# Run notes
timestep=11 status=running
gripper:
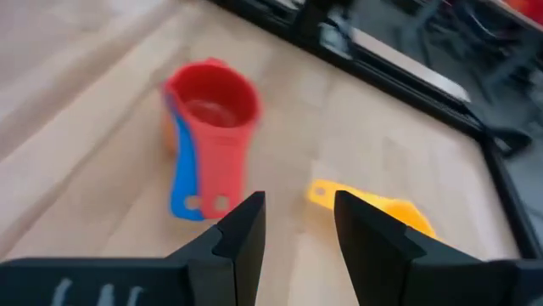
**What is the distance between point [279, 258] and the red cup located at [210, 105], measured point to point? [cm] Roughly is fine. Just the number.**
15

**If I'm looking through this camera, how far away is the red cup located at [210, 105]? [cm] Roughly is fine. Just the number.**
26

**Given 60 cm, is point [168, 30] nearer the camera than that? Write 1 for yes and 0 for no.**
1

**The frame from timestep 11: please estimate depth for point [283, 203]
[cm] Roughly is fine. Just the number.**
26

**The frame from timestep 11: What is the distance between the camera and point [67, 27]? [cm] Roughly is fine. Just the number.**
28

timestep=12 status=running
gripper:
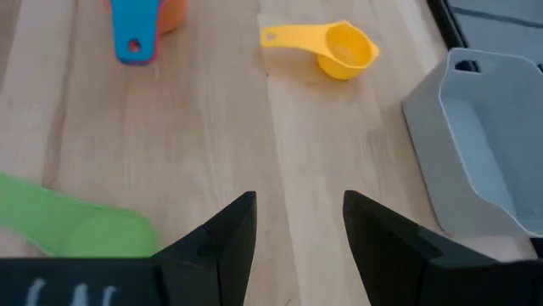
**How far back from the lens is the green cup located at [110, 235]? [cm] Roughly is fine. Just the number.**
18

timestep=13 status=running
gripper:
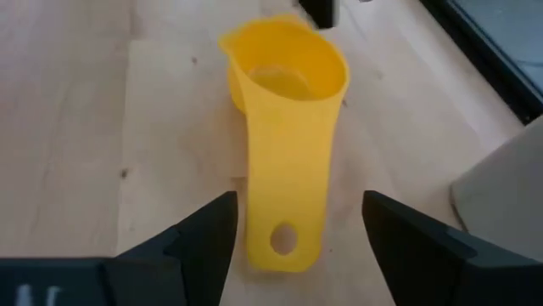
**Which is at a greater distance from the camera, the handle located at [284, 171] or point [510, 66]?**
point [510, 66]

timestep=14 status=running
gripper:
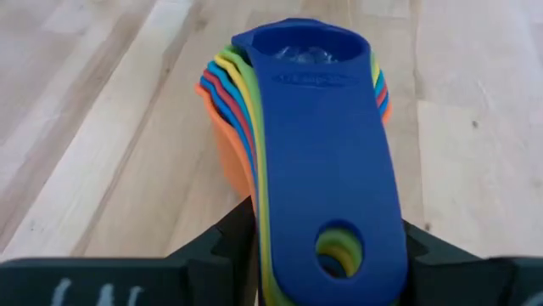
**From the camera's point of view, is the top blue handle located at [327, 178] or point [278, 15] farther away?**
point [278, 15]

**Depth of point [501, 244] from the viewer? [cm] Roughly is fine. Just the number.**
14

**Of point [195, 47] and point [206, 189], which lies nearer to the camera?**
point [206, 189]

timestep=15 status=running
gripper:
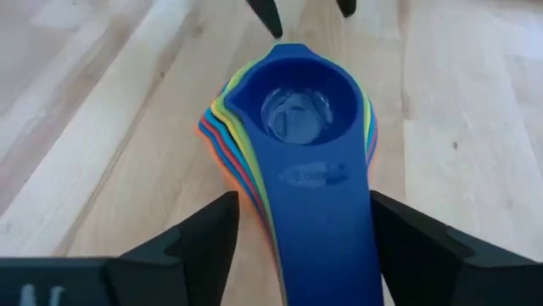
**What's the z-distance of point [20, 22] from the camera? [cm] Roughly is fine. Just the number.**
24

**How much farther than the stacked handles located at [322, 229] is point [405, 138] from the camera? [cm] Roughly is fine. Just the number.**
11

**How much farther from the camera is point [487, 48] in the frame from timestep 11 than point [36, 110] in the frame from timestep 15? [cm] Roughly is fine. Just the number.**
280

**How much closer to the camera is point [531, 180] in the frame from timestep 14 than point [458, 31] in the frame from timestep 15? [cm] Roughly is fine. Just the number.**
10

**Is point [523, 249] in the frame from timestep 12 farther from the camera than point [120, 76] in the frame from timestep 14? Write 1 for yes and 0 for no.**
1

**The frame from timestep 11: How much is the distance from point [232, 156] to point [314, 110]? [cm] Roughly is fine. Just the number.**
18

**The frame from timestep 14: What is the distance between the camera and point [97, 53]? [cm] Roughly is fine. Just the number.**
23

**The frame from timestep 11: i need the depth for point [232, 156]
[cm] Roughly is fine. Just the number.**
21

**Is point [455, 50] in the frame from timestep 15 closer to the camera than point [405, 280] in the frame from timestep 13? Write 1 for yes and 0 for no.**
0

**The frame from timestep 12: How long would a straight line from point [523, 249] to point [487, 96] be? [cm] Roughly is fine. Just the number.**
19

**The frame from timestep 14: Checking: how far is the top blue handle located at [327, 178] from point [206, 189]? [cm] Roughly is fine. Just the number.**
11

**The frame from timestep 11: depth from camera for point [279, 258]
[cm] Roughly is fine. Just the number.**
23

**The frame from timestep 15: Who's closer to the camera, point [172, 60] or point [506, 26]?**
point [172, 60]

